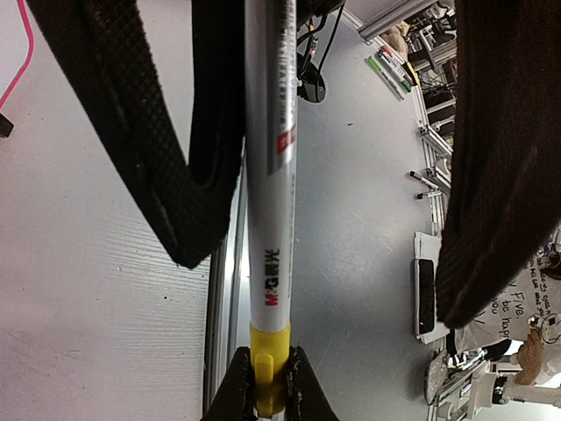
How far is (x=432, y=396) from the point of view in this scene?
1.571 ft

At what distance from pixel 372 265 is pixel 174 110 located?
1.208 ft

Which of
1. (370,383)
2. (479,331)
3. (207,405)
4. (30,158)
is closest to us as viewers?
(30,158)

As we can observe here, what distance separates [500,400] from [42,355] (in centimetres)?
102.4

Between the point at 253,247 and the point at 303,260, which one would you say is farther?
the point at 303,260

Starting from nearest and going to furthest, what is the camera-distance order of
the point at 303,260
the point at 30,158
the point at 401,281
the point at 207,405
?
the point at 30,158
the point at 207,405
the point at 303,260
the point at 401,281

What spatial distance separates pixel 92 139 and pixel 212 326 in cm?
22.4

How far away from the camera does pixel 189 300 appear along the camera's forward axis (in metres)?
0.280

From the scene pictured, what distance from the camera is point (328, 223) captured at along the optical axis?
41.2cm

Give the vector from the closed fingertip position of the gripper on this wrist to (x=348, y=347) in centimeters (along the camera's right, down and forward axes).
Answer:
(10.8, 15.4, 29.4)

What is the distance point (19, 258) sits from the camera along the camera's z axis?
19.0cm

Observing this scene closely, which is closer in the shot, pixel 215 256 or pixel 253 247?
pixel 253 247

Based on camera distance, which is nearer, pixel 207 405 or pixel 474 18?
pixel 474 18

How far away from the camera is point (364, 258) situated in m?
0.446

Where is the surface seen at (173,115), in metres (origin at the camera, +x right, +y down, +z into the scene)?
(-0.112, -0.101, 0.312)

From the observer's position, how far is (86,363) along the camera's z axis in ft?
0.670

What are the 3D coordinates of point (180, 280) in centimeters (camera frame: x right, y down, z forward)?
(-9.2, 7.4, 27.9)

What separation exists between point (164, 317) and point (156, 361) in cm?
4.6

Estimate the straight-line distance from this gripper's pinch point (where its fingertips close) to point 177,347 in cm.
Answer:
21.0

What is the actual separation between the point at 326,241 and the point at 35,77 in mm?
408

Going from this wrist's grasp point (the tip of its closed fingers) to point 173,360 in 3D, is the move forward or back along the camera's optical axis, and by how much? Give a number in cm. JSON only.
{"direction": "forward", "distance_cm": 16.0}

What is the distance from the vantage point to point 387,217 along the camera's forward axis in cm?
51.0

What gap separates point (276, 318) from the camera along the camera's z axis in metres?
0.070

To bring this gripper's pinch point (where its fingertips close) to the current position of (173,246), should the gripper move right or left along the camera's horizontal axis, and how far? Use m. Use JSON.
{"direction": "left", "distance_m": 0.019}

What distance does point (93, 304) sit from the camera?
22.3cm

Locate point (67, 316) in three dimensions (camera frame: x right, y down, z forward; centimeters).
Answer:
(-17.9, 9.7, 20.6)

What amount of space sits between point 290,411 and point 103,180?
26.1 centimetres
